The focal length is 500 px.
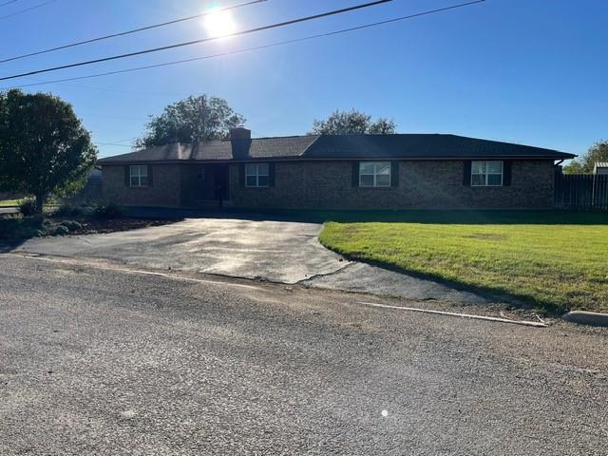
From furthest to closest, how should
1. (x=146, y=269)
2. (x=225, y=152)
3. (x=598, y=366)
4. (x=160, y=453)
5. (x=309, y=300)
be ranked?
(x=225, y=152), (x=146, y=269), (x=309, y=300), (x=598, y=366), (x=160, y=453)

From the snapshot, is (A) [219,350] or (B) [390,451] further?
(A) [219,350]

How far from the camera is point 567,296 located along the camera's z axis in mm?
7191

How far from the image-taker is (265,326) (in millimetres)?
6008

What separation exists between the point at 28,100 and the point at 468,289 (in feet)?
63.1

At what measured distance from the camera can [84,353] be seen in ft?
16.1

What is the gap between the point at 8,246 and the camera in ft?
45.4

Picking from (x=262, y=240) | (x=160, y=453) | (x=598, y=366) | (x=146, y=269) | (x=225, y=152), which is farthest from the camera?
(x=225, y=152)

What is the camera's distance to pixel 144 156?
30891 mm

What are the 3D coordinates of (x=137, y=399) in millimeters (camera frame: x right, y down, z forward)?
(-1307, 1344, 3902)

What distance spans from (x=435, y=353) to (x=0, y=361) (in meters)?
4.23

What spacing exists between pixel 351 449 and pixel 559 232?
13512mm

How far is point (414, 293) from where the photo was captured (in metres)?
8.10

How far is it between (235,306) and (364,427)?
3786mm

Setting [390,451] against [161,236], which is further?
[161,236]

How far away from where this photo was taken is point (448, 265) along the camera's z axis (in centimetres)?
930

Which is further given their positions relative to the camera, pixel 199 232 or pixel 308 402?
pixel 199 232

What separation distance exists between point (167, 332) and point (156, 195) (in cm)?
2541

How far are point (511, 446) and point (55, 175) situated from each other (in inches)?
840

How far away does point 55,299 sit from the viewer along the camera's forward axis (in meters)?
7.30

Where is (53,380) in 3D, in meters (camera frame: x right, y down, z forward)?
(-2.14, 1.30, 4.25)

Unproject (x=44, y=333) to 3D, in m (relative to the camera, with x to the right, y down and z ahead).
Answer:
(-2.90, 1.18, 5.57)

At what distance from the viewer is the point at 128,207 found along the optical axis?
28797 millimetres
